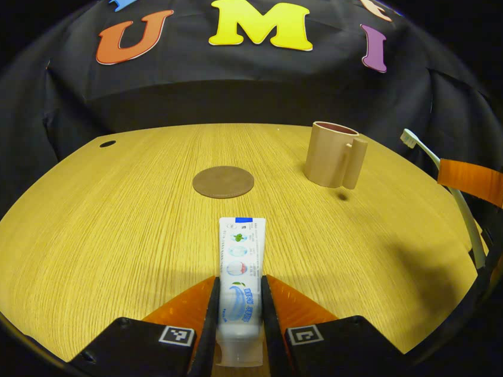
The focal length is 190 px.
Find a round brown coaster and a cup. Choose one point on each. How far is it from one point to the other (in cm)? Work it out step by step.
Round brown coaster: at (221, 181), depth ≈ 29.1 cm
Cup: at (337, 147), depth ≈ 24.0 cm
Offset across the image ≈ 17.9 cm
Depth offset = 29.1 - 24.0 = 5.1 cm
Straight-line distance = √(offset across the image² + depth offset²) = √(17.9² + 5.1²) = 18.6 cm
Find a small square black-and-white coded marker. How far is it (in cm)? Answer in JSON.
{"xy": [176, 335], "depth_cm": 6.2}
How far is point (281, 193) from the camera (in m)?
0.270
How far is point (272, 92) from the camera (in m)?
0.523
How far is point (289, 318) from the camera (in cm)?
8.5
